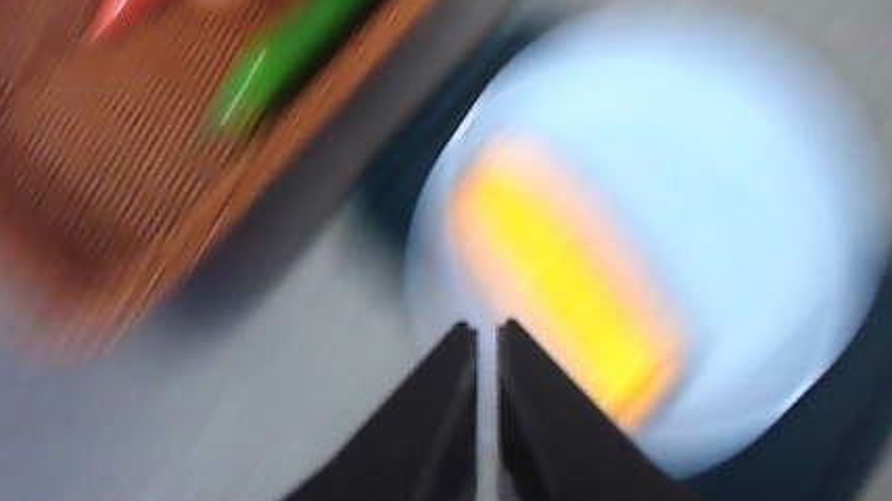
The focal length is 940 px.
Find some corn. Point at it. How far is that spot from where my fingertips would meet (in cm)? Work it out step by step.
Where the fingertips would meet: at (490, 348), depth ≈ 12.3 cm
Corn: at (569, 278), depth ≈ 40.9 cm
Ahead = object depth - fingertip depth = 40.9 - 12.3 = 28.6 cm
Right of the fingertips ≈ 3.7 cm
Down from the fingertips ≈ 3.9 cm
Straight-line distance = sqrt(ahead^2 + right^2 + down^2) = sqrt(28.6^2 + 3.7^2 + 3.9^2) = 29.1 cm
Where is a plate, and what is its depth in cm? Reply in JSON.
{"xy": [780, 191], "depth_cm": 47.3}
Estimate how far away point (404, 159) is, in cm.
49.1
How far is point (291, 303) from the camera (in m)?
0.46
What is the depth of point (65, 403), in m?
0.44
